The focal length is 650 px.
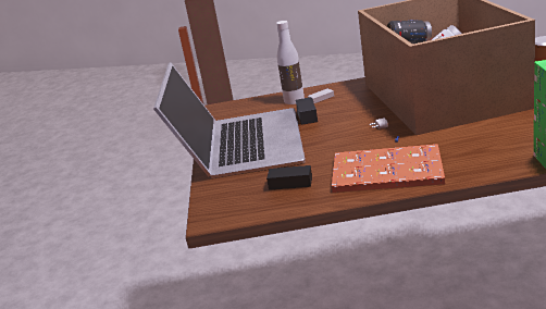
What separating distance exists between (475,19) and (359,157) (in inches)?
23.34

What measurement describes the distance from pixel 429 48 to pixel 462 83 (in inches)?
4.97

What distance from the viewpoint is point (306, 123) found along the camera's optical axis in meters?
1.720

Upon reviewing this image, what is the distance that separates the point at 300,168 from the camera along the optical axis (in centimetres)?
143.1

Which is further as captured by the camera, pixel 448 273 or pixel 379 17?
pixel 448 273

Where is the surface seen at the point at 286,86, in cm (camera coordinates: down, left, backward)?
(-19.2, -3.8, -184.6)

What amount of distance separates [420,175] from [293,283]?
1124mm

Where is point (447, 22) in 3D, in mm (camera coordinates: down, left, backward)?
(-378, -499, -1870)

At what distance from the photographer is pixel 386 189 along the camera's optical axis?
1.346 m

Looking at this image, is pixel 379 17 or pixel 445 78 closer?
pixel 445 78

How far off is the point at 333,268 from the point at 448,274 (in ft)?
1.353

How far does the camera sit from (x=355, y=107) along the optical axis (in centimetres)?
177.2

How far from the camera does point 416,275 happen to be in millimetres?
2287

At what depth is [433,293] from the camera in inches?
86.17

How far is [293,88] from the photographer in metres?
1.845

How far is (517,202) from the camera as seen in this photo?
102.26 inches

